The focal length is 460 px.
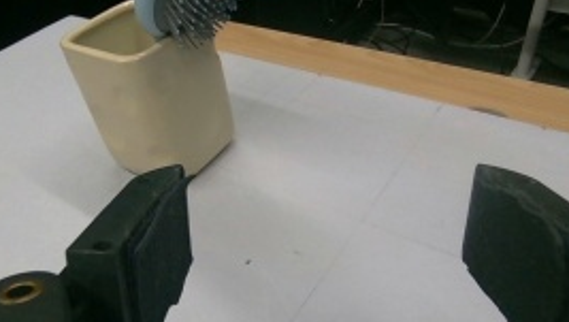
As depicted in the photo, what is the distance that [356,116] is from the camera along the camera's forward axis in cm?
39.0

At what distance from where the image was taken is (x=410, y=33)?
187.7cm

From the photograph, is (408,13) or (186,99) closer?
(186,99)

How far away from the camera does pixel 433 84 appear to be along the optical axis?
450 millimetres

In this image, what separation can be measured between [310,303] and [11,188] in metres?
0.261

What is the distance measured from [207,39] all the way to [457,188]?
0.194 metres

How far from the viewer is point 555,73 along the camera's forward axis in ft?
5.352

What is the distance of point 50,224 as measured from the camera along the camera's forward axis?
33.0cm

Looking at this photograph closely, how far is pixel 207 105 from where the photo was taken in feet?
1.078

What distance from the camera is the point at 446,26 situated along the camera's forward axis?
5.341ft

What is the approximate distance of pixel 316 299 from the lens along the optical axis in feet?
0.846

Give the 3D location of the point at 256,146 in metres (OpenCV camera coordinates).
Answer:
(-0.022, -0.012, 0.374)

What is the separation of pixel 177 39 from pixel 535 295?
0.839ft

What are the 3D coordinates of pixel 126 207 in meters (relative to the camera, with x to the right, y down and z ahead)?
(-0.028, 0.008, 0.082)

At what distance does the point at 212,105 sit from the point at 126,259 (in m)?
0.269

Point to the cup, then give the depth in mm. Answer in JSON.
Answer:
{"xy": [150, 103], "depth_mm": 294}

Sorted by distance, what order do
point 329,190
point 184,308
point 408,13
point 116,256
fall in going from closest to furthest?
point 116,256, point 184,308, point 329,190, point 408,13

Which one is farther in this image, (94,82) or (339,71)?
(339,71)
